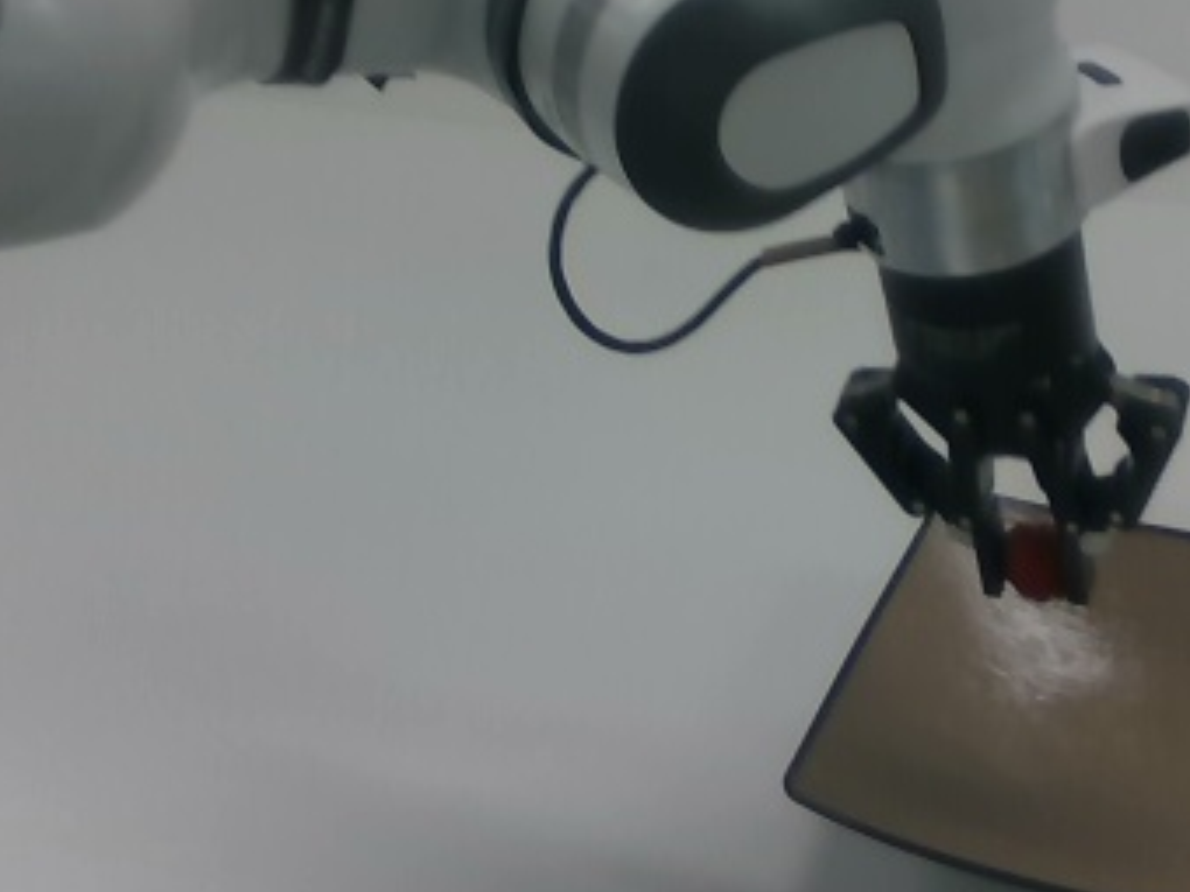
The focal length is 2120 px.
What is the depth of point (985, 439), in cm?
81.1
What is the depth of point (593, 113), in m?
0.661
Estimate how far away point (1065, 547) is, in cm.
82.9
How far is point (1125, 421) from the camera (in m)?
0.791
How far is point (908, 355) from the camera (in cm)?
77.9
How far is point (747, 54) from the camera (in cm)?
63.4
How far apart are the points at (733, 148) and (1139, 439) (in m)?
0.233
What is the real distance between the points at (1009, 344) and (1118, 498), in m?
0.094
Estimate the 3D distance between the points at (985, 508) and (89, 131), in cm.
43.1
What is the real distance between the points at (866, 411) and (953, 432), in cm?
3.9
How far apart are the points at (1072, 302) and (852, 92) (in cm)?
15.6
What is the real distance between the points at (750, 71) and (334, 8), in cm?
14.9
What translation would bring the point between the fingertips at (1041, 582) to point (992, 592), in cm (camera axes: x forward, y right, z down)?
-0.3, -2.0, 0.4
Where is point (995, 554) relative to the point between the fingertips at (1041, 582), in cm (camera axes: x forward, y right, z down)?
-0.6, -2.0, -1.2
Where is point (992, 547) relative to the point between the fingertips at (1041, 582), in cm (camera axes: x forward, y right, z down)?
-1.1, -2.2, -1.6
